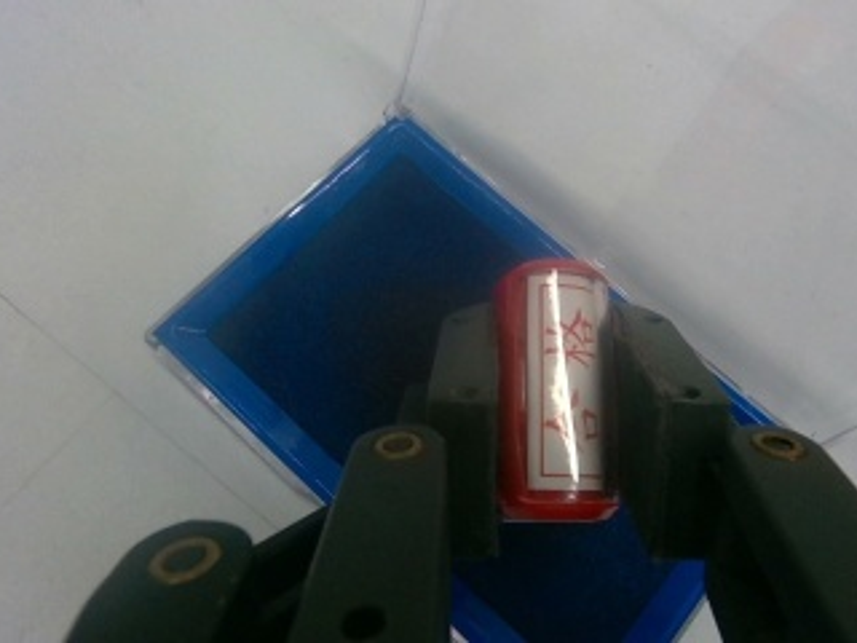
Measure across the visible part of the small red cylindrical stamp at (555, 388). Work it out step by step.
Physical size ~ 4.2 cm
Endpoints: (552, 260), (560, 520)
Apparent size = sqrt((560 - 552)**2 + (520 - 260)**2) = 260 px
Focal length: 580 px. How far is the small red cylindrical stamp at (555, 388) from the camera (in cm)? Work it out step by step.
Distance = focal length * physical size / apparent size = 580 * 4.2 / 260 = 9.4 cm
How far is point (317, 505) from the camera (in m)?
0.142
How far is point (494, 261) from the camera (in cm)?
14.6
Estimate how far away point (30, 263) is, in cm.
15.1
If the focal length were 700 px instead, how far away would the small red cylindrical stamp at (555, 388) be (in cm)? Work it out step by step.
Distance = focal length * physical size / apparent size = 700 * 4.2 / 260 = 11.3 cm
